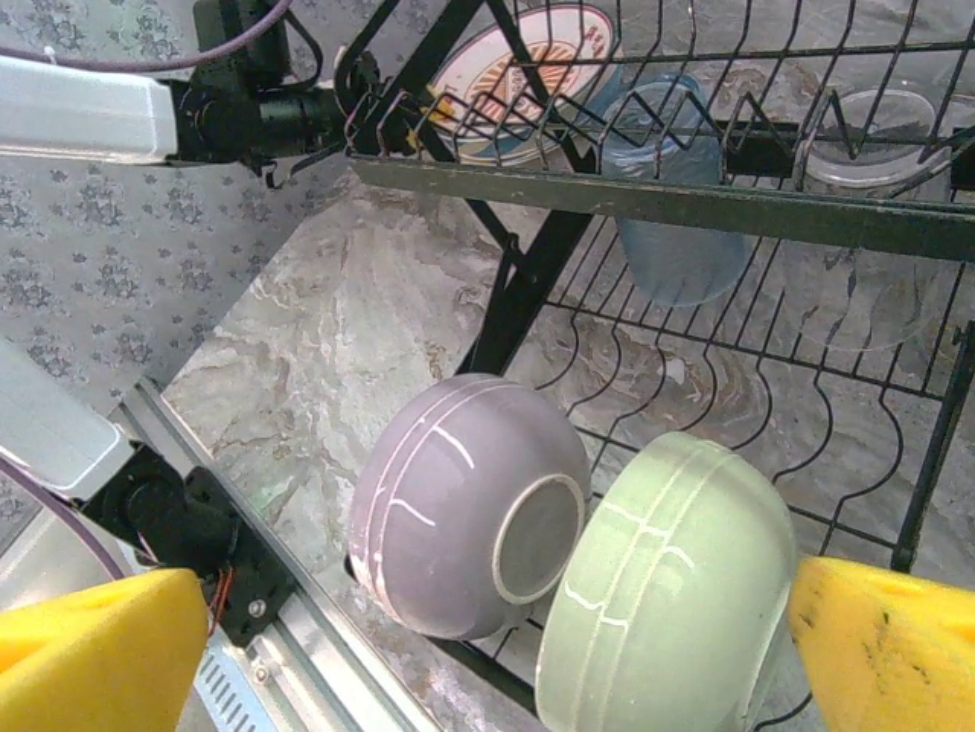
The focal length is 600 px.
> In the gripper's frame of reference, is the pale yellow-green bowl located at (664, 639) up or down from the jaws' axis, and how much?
Down: 4.3 in.
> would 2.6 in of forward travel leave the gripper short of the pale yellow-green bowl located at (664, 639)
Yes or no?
Yes.
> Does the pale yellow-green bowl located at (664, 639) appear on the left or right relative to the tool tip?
Right.
